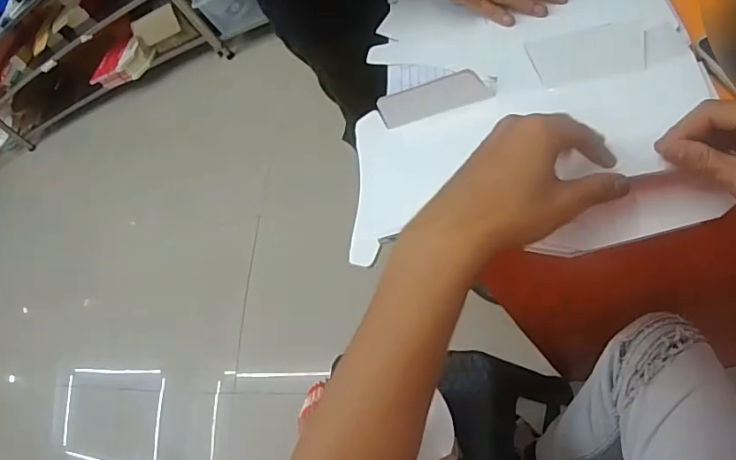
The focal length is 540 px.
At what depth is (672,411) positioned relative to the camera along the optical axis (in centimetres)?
48.8

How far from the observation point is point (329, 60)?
2.197 ft

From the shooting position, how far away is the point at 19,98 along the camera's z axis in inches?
106.52

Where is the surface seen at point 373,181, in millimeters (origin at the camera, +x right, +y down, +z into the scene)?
(4, -45, 499)

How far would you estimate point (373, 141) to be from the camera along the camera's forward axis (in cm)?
51.6

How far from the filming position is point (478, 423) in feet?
2.335

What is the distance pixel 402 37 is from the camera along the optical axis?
0.566 meters

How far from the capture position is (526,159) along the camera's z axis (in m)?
0.306

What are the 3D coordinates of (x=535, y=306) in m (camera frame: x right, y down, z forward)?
(0.400, 0.185, 1.254)

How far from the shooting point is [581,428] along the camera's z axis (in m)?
0.685

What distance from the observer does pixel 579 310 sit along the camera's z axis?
1188mm
